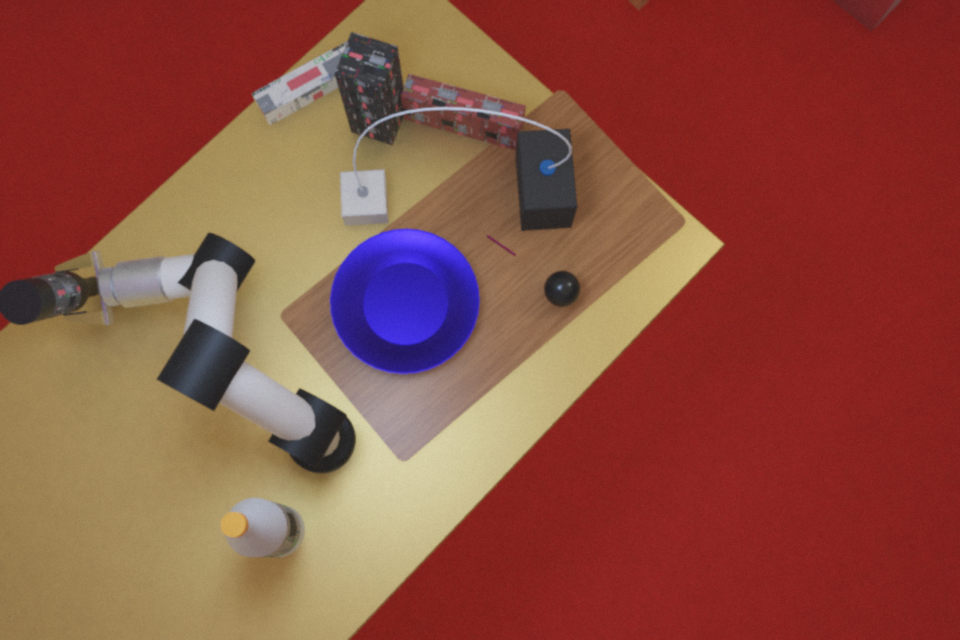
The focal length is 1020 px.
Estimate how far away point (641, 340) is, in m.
2.329
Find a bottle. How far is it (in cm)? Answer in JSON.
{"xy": [263, 528], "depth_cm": 130.0}
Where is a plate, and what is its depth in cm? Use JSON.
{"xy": [404, 301], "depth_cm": 159.4}
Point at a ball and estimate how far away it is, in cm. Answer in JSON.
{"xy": [562, 288], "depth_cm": 154.6}
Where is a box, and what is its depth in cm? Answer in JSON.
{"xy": [462, 120], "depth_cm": 160.3}
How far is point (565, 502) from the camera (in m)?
2.246
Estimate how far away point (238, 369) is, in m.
1.221
